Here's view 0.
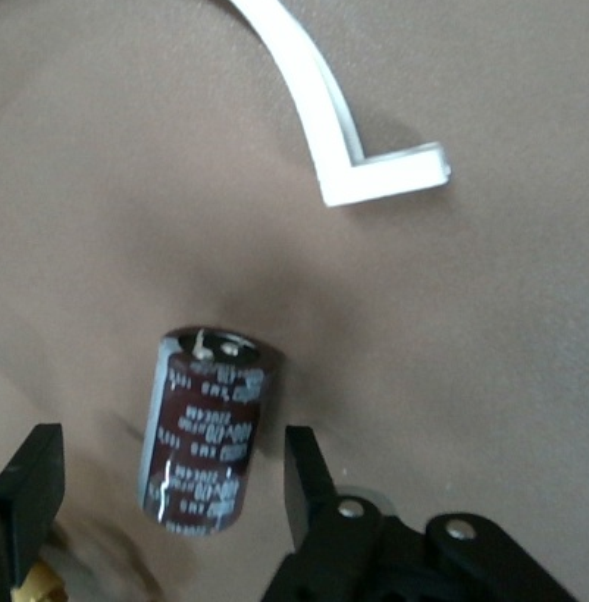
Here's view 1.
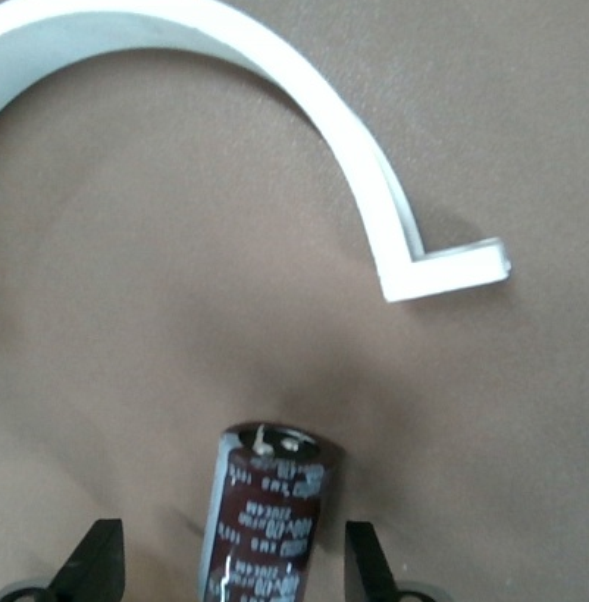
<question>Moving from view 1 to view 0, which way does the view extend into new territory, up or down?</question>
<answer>Down.</answer>
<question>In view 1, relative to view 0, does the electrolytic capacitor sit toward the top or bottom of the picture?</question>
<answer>Bottom.</answer>
